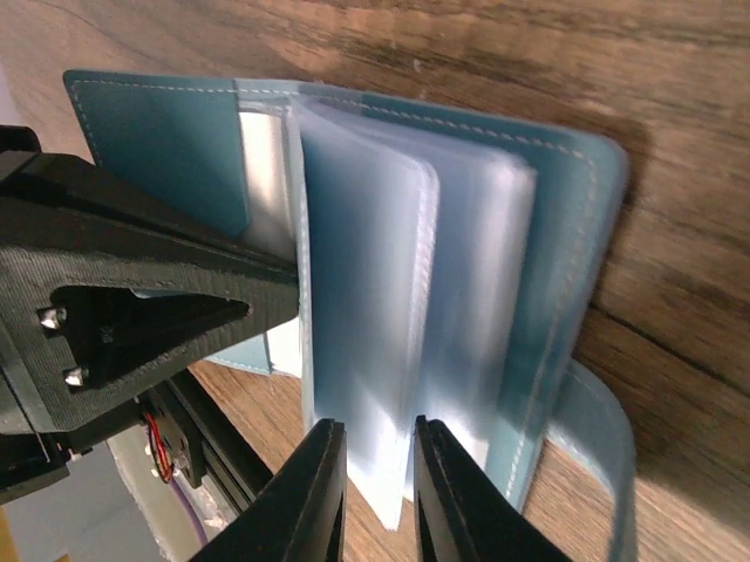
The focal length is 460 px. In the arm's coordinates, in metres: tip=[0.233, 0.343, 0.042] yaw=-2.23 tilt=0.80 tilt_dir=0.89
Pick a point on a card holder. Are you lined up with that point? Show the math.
Card holder: pixel (579, 169)
Going straight down, the gripper lands at: (408, 425)
Offset right in the image ≈ 0.021 m
Offset up in the image ≈ 0.057 m
Image right, in the arm's axes = (cos(yaw), sin(yaw)) = (cos(-2.23), sin(-2.23)) = (-0.612, -0.790)
Image up, in the arm's axes = (-sin(yaw), cos(yaw)) = (0.790, -0.612)
Move = offset right × image right + offset up × image up = 0.021 × (-0.612, -0.790) + 0.057 × (0.790, -0.612) = (0.032, -0.051) m
Target = tip + move = (0.233, 0.343) + (0.032, -0.051) = (0.265, 0.292) m
Length of the move = √(0.032² + (-0.051)²) = 0.060 m
Lined up (within 0.02 m)? 0.060 ≥ 0.02, so no
